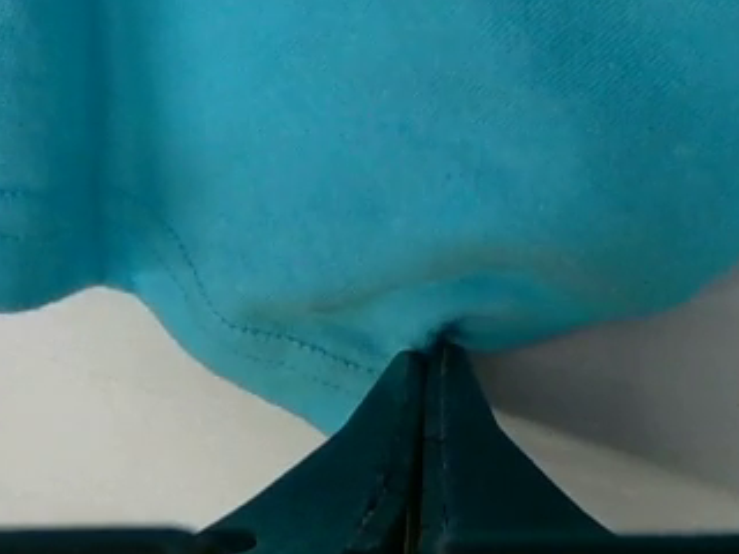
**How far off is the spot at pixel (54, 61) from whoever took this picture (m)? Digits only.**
0.137

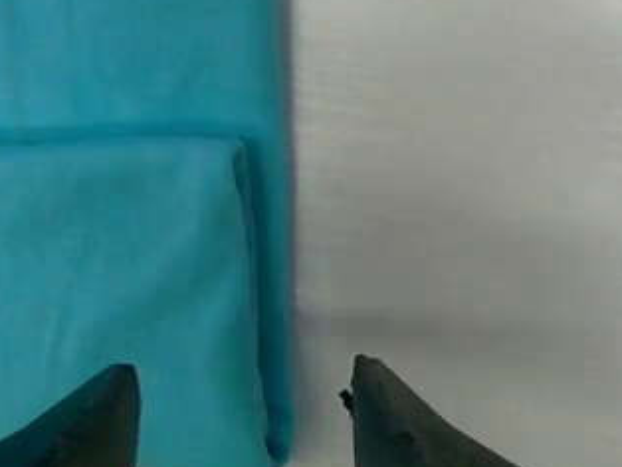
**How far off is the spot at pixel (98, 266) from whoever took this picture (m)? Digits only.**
0.182

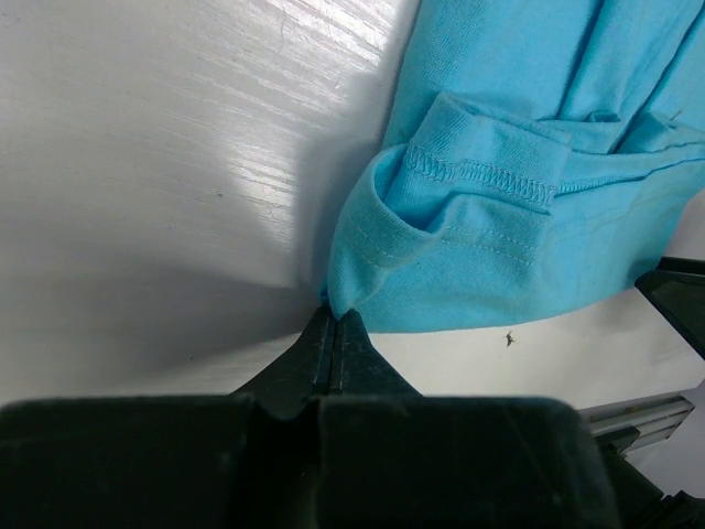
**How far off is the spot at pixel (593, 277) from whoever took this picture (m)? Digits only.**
0.206

